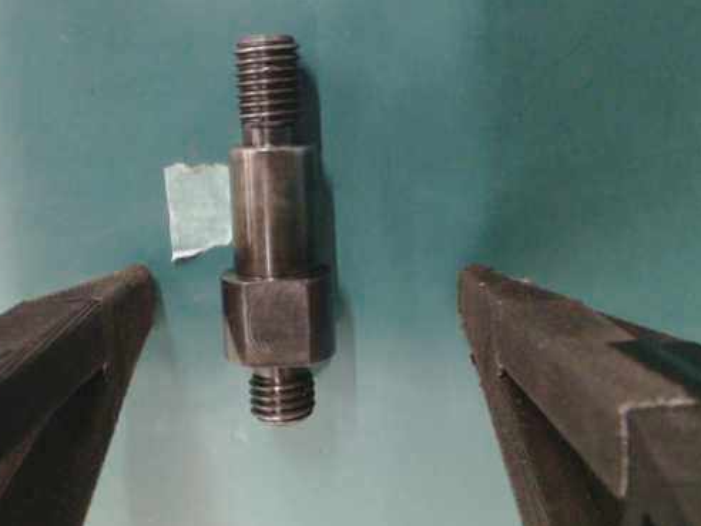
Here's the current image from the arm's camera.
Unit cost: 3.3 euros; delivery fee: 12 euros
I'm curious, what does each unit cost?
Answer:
3.3 euros
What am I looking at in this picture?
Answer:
It's a close view of a threaded metal part lying between two gripper fingers on a teal surface.
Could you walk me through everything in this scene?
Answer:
A dark metal part with threads at both ends and a hex-shaped section lies on a blue-green surface. A small piece of pale tape is stuck beside it. Two dark gripper fingers reach in from the left and right edges.
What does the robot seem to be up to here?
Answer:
It seems to be lining up its gripper to pick up a metal part.
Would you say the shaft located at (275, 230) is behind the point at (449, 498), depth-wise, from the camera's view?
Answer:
no
